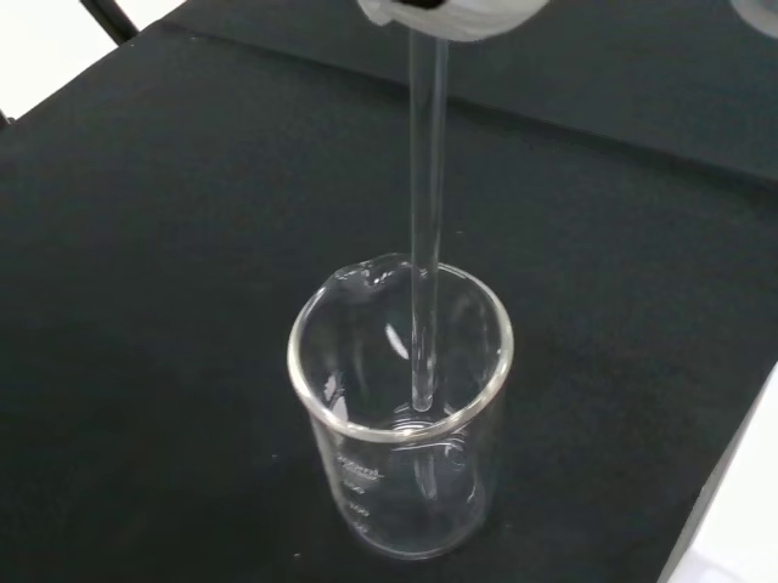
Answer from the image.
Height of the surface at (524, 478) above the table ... 0.000 m
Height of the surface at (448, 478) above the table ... 0.055 m
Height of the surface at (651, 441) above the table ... 0.000 m
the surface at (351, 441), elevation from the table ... 0.087 m
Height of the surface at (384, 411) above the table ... 0.029 m
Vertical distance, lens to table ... 0.274 m
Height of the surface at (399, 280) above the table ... 0.085 m
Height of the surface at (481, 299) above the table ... 0.094 m
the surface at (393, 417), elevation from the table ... 0.023 m
